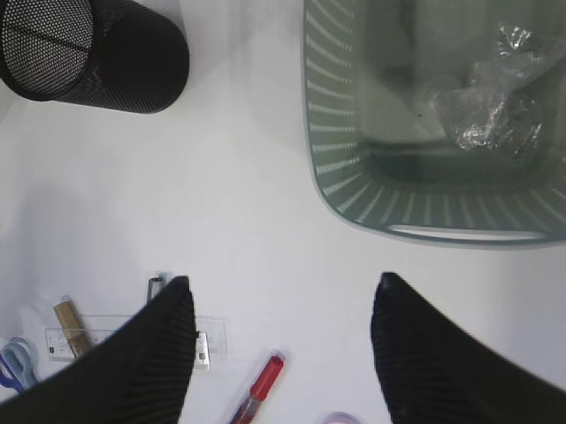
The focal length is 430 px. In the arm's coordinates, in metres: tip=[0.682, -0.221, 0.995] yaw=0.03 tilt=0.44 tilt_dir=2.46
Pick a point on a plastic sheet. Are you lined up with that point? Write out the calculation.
Plastic sheet: pixel (491, 98)
Where the gripper would land: (346, 216)
Offset right in the picture ~ 0.070 m
Offset up in the picture ~ 0.062 m
Picture right, in the arm's axes = (cos(yaw), sin(yaw)) = (cos(0.03), sin(0.03)) = (1.000, 0.030)
Picture up, in the arm's axes = (-sin(yaw), cos(yaw)) = (-0.030, 1.000)
Move = offset right * picture right + offset up * picture up = 0.070 * (1.000, 0.030) + 0.062 * (-0.030, 1.000) = (0.068, 0.064) m
New position = tip + move = (0.682, -0.221) + (0.068, 0.064) = (0.750, -0.157) m
Distance to move = sqrt(0.068**2 + 0.064**2) = 0.093 m
Lined up (within 0.02 m)? 0.093 >= 0.02, so no
